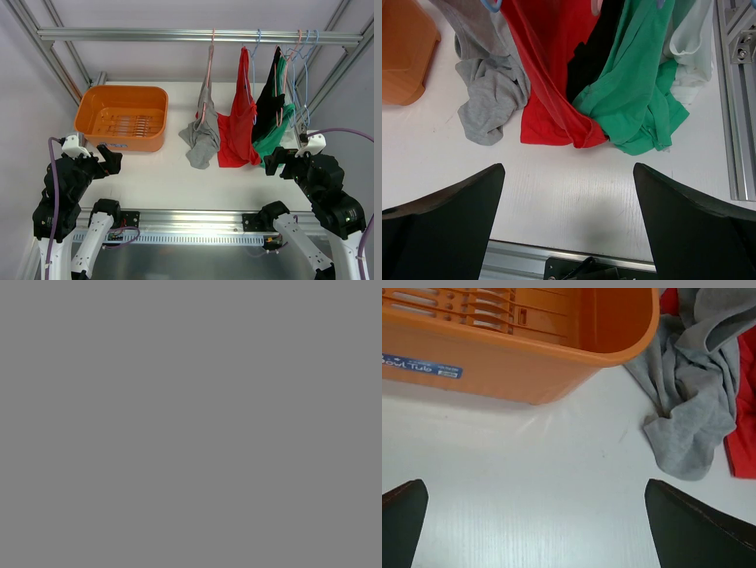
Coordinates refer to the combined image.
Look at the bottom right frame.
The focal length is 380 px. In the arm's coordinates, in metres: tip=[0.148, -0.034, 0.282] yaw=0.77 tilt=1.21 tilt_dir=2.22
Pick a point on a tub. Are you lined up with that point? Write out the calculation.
Tub: at (546, 365)
Spot straight below the gripper: (456, 534)
Error right in the image ≈ 0.054 m
Error up in the image ≈ 0.138 m
Image right, in the arm's axes = (cos(yaw), sin(yaw)) = (cos(0.77), sin(0.77)) = (0.718, 0.696)
Image up, in the arm's axes = (-sin(yaw), cos(yaw)) = (-0.696, 0.718)
Move = error right × image right + error up × image up = 0.054 × (0.718, 0.696) + 0.138 × (-0.696, 0.718) = (-0.057, 0.137) m
Target = tip + move = (0.148, -0.034) + (-0.057, 0.137) = (0.091, 0.103) m
Length of the move = √((-0.057)² + 0.137²) = 0.148 m
Lined up (within 0.02 m)? 0.148 ≥ 0.02, so no
